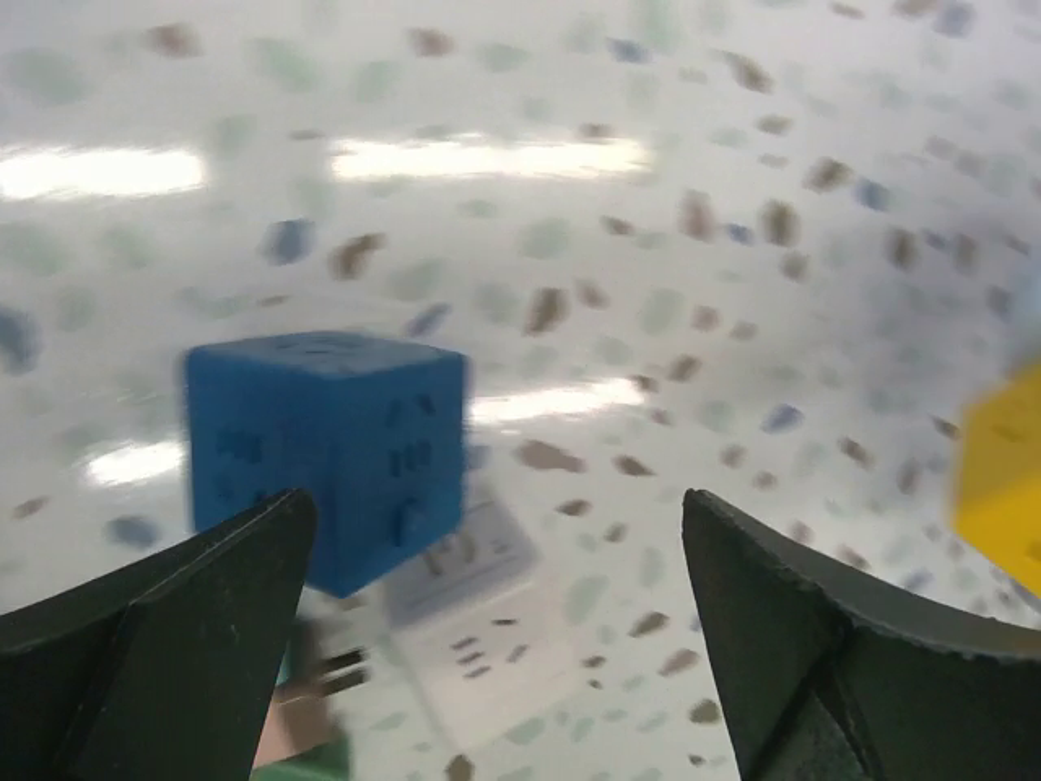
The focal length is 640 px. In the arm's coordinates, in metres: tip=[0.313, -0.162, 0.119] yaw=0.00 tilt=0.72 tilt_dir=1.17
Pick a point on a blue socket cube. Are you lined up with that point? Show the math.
Blue socket cube: at (348, 418)
Where the gripper would land if lowered vertically: (450, 447)
Offset right in the picture ≈ -0.031 m
Offset up in the picture ≈ 0.017 m
Picture right, in the arm's axes = (cos(yaw), sin(yaw)) = (cos(0.00), sin(0.00)) = (1.000, 0.000)
Picture up, in the arm's axes = (-sin(yaw), cos(yaw)) = (0.000, 1.000)
Move = offset right * picture right + offset up * picture up = -0.031 * (1.000, 0.000) + 0.017 * (0.000, 1.000) = (-0.031, 0.017) m
Goal = tip + move = (0.313, -0.162) + (-0.031, 0.017) = (0.282, -0.145) m
Length of the move = sqrt((-0.031)^2 + 0.017^2) = 0.035 m
Lined up (within 0.02 m)? 0.035 >= 0.02, so no
